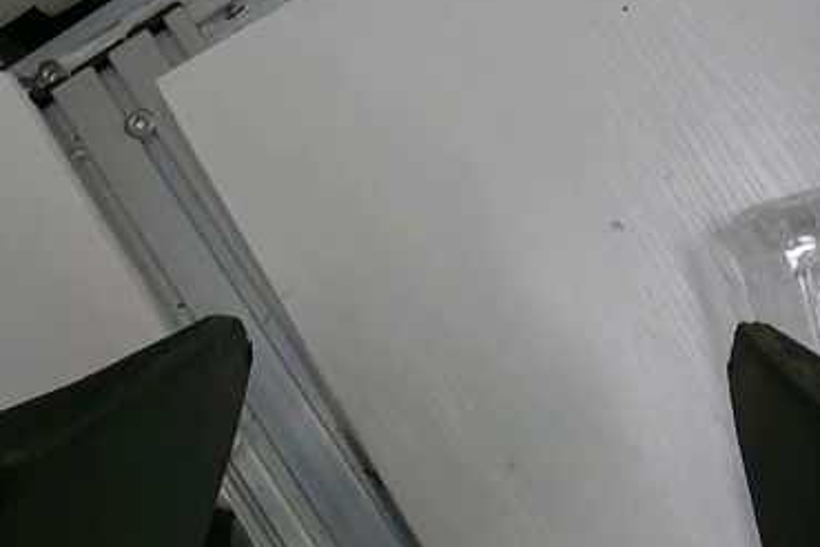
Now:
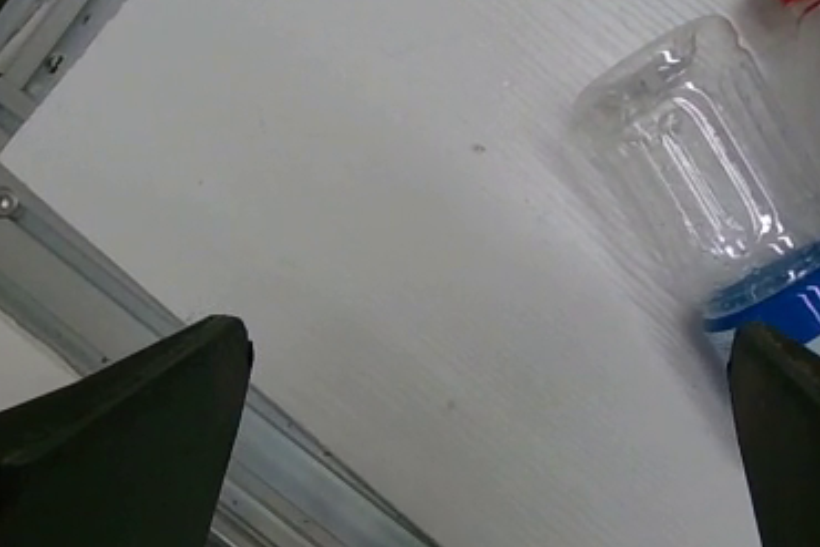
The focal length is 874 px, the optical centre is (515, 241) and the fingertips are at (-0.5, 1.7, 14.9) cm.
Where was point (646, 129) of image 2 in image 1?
[792, 261]
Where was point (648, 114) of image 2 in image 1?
[796, 247]
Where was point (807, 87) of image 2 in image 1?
out of view
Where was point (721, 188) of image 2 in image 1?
out of view
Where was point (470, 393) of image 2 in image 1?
[535, 459]
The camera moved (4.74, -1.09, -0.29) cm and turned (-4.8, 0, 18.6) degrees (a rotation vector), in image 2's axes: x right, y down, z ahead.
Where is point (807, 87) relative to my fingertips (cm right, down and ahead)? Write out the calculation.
Match in image 1: out of view, so can't triangulate
Estimated depth ≈ 32.5 cm
Right of the camera ≈ 11.0 cm
Down from the camera ≈ -5.8 cm
Offset = (right, down, depth) − fingertips = (11.0, -5.8, 32.5) − (-0.5, 1.7, 14.9) = (11.5, -7.5, 17.6) cm
Between the fingers? no
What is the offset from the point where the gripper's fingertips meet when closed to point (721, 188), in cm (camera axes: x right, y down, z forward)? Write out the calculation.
Match in image 1: out of view, so can't triangulate
Estimated depth ≈ 28.7 cm
Right of the camera = (x − centre x) × depth / focal length = (721 − 515) × 28.7 / 874 = 6.8 cm
Down from the camera = (y − centre y) × depth / focal length = (188 − 241) × 28.7 / 874 = -1.7 cm
Offset = (right, down, depth) − fingertips = (6.8, -1.7, 28.7) − (-0.5, 1.7, 14.9) = (7.3, -3.4, 13.8) cm
Between the fingers? no
